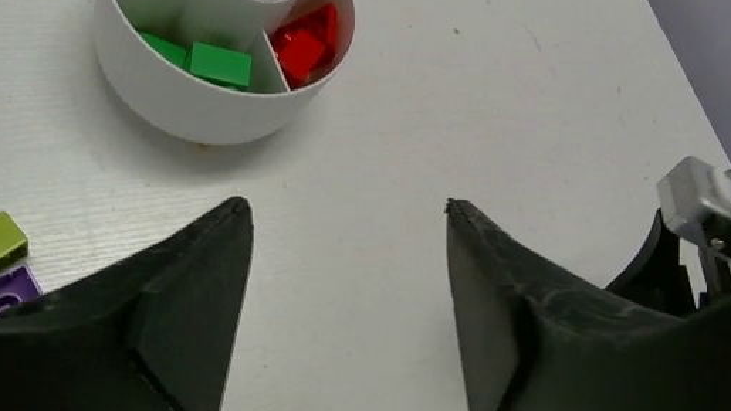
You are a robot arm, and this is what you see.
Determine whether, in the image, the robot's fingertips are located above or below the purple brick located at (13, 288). Above
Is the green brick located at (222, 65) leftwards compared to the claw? Yes
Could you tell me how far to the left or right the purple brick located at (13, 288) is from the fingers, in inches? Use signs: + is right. -7
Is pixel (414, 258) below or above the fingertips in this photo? Below
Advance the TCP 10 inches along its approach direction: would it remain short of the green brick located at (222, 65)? No
